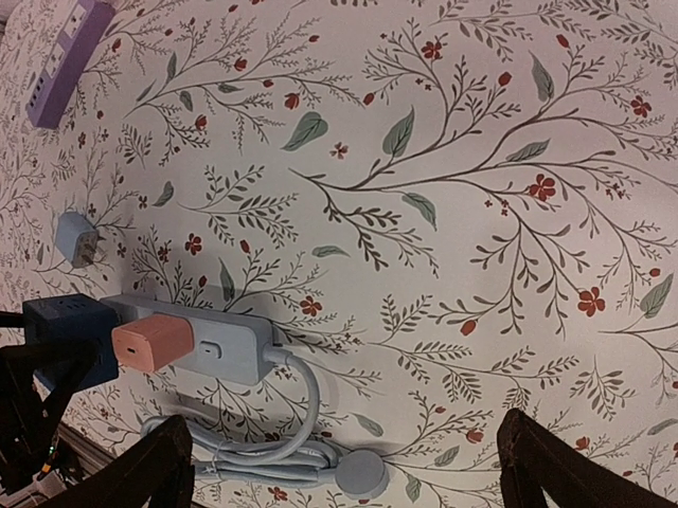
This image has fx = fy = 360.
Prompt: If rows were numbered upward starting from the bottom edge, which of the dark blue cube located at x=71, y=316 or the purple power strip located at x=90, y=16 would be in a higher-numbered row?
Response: the purple power strip

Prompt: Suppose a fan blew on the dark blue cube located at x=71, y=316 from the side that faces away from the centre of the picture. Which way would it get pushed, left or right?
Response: right

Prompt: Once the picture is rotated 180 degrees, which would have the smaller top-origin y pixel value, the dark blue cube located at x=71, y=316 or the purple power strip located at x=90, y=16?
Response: the dark blue cube

